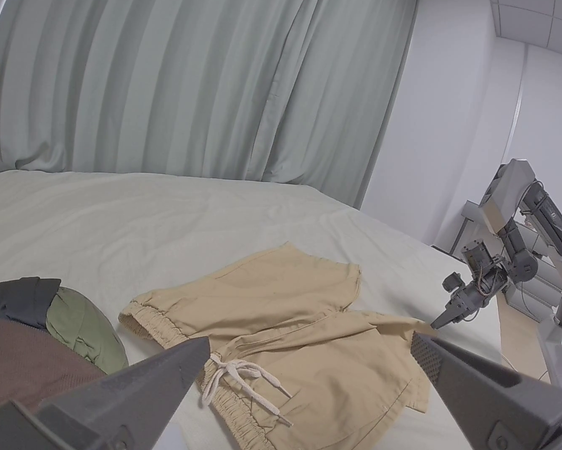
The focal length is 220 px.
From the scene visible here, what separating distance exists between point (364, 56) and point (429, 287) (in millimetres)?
1806

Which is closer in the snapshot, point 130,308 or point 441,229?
point 130,308

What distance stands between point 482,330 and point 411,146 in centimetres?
197.8

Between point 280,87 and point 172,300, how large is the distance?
1325 millimetres

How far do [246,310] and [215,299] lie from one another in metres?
0.045

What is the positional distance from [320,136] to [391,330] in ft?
4.890

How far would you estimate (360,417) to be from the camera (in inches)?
7.91

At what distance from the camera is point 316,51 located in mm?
1209

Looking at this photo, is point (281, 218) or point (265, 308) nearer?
point (265, 308)

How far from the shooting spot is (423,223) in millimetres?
1952

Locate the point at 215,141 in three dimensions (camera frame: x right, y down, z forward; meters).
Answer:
(-0.380, -0.472, 1.193)

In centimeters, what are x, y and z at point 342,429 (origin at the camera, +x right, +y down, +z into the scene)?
(6.5, 23.7, 18.6)

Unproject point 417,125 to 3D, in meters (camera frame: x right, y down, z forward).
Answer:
(1.335, -1.014, 1.805)

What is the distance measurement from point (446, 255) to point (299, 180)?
3.781 feet

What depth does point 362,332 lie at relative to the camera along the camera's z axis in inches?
13.52

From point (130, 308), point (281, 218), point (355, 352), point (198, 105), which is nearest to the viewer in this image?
point (130, 308)

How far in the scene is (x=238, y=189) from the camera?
1120 millimetres

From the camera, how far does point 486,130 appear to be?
163.3 cm

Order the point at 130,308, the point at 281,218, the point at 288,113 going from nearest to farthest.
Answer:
the point at 130,308 < the point at 281,218 < the point at 288,113

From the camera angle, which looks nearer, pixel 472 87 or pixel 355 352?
pixel 355 352

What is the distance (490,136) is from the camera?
1.623 metres

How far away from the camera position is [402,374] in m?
0.255

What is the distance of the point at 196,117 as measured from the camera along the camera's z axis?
3.481 feet
